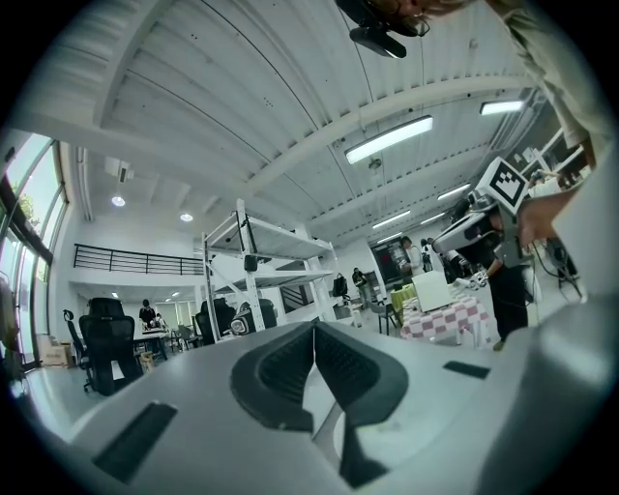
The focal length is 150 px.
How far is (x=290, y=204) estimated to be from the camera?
8.987 feet

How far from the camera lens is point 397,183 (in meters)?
2.713

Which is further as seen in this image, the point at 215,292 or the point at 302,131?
the point at 302,131

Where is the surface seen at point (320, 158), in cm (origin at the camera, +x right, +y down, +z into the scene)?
(13.4, -125.5, 184.7)

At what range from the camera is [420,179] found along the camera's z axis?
8.389ft

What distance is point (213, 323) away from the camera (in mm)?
962

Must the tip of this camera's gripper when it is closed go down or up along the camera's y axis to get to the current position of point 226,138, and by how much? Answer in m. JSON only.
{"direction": "up", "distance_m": 1.213}

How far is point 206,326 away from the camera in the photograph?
141.0 cm

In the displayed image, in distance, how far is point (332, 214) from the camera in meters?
3.367

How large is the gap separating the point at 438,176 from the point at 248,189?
13.833 ft

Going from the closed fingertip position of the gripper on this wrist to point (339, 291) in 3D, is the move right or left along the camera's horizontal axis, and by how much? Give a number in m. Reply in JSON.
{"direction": "right", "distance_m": 0.463}

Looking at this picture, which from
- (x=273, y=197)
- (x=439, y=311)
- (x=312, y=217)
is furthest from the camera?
(x=312, y=217)

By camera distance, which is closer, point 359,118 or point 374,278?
point 359,118

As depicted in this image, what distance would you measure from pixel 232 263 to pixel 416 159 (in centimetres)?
335.8

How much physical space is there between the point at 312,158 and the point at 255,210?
1159 millimetres

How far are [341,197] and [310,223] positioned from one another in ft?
3.373

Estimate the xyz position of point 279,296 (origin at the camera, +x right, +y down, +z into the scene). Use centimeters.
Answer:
(-97.1, 148.7, 422.7)

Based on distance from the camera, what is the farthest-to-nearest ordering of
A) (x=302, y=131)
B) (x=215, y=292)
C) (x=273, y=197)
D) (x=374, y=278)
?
(x=374, y=278), (x=273, y=197), (x=302, y=131), (x=215, y=292)

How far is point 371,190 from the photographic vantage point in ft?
9.659

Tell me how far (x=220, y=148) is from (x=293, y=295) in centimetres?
538.0

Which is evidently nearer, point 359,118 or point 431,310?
point 431,310

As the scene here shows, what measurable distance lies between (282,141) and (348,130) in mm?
760

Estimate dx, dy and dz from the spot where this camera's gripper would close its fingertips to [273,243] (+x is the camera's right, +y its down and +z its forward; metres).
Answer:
(-0.425, -0.101, 1.461)

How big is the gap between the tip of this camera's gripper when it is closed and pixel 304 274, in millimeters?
1330

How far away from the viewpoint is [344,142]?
1.653 metres

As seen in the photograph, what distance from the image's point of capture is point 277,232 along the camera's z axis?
4.382ft

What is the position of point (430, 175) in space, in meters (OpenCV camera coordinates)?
(2.629, -1.585, 2.464)
